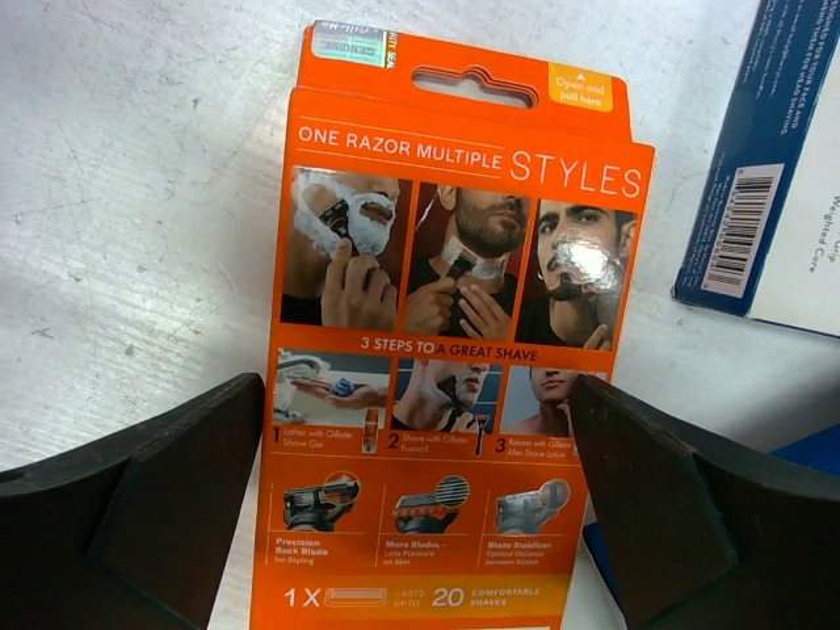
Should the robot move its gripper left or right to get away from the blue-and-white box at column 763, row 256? left
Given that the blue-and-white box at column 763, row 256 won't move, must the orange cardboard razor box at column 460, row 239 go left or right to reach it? right
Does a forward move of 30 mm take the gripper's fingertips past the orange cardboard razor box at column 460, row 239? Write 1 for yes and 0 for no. 1
